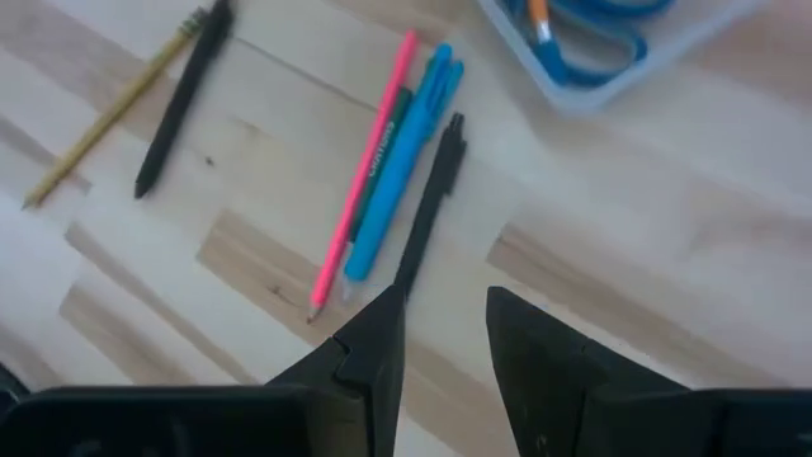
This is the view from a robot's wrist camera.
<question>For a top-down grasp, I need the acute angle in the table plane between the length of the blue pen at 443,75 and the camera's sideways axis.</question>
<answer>64 degrees</answer>
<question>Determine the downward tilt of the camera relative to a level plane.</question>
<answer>75 degrees</answer>
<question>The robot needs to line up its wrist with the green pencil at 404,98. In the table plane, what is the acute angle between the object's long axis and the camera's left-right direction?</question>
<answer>69 degrees</answer>
